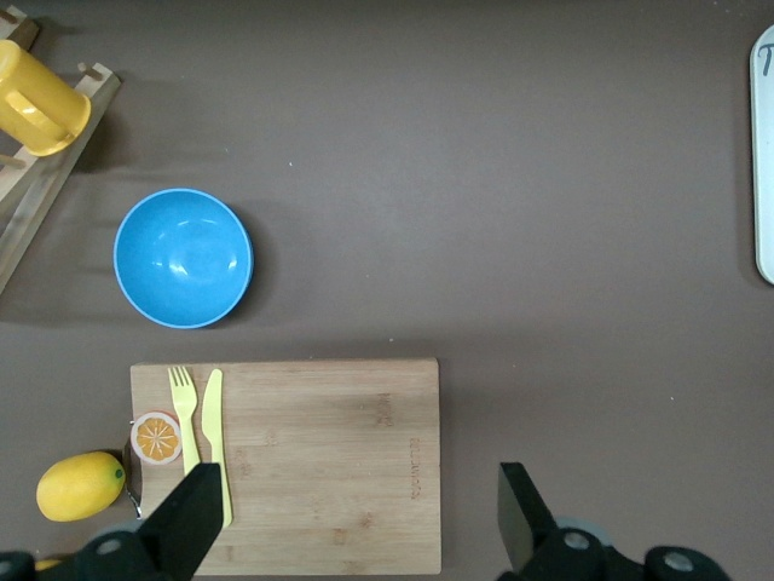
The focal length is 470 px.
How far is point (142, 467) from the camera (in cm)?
50.2
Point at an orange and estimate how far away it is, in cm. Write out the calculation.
Position in the image: (157, 444)
Edge pixels: (156, 412), (156, 464)
Size in the image = 464 - 412 = 52 px
Actual size ≈ 5.7 cm
Distance from the camera = focal length · actual size / size in the image = 470 · 5.7 / 52 = 51.5 cm
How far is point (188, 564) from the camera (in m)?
0.126
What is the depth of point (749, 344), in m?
0.495
